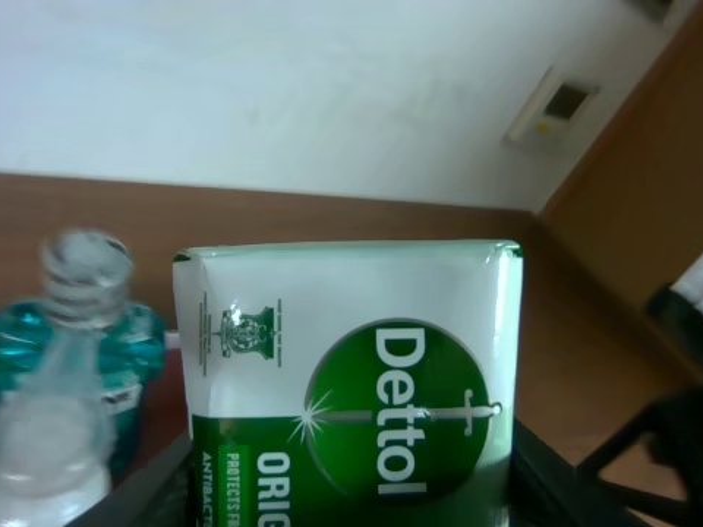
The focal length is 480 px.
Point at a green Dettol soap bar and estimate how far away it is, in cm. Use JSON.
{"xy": [350, 337], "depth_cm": 7.1}
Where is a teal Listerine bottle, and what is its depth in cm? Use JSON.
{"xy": [84, 302], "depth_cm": 18.4}
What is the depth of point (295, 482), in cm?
7.1
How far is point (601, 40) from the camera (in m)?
0.682
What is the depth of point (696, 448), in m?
0.226
